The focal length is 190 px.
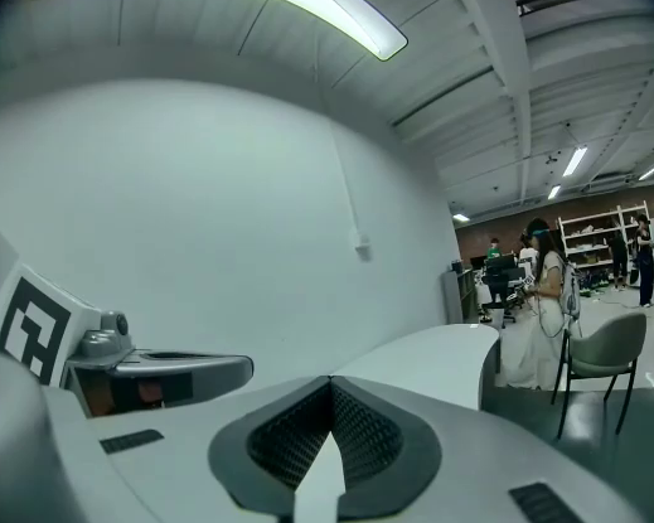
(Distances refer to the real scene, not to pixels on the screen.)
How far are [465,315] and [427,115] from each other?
78.54 inches

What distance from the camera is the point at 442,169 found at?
2624mm

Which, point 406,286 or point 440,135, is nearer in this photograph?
point 406,286

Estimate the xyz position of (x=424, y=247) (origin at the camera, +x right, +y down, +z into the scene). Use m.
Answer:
(0.810, -0.128, 1.504)

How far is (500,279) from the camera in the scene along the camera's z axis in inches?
107.90

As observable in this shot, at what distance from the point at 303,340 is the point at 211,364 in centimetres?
63.8

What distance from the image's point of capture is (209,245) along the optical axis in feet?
1.899

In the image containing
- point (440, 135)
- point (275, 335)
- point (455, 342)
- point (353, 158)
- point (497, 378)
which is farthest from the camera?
point (440, 135)

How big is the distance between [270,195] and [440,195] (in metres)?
2.200

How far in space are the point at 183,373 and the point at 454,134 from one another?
2904mm

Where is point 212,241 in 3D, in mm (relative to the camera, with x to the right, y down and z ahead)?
(-379, -73, 586)

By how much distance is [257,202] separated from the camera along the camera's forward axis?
2.339 feet

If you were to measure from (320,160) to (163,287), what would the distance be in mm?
903

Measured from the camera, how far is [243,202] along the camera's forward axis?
26.75 inches

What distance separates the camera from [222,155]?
0.654 metres

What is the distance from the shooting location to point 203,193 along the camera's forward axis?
593 millimetres

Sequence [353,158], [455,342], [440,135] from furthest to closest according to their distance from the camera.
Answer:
1. [440,135]
2. [353,158]
3. [455,342]

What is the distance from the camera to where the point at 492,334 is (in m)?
0.705

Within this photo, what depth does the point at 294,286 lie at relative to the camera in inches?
29.02

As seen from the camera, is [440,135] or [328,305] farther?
[440,135]

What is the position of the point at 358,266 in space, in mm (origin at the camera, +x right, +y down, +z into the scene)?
(161, 25, 975)

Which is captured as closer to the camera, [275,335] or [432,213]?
[275,335]

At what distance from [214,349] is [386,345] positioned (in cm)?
80.7
